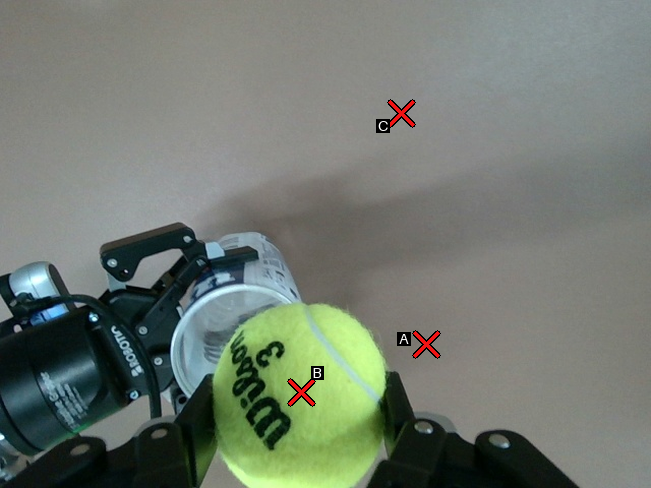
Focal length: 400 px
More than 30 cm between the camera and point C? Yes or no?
yes
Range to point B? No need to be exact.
12 cm
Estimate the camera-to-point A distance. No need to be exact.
43 cm
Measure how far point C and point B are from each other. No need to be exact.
31 cm
